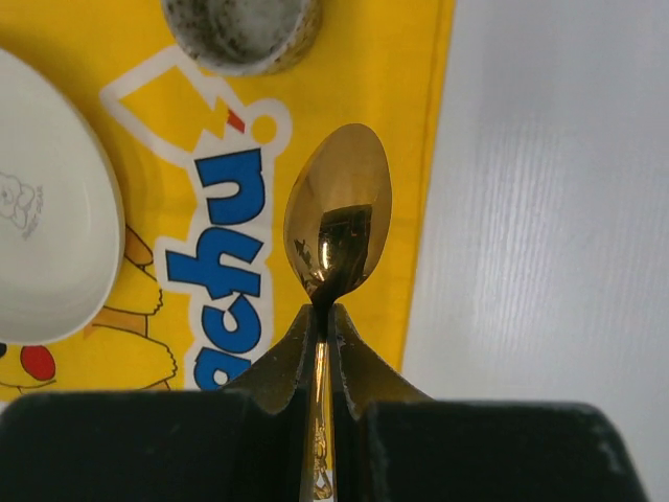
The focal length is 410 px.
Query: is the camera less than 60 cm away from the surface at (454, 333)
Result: Yes
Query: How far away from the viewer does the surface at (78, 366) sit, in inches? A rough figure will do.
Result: ~13 in
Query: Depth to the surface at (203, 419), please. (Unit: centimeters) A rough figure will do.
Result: ~3 cm
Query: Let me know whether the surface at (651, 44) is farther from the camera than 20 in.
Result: No
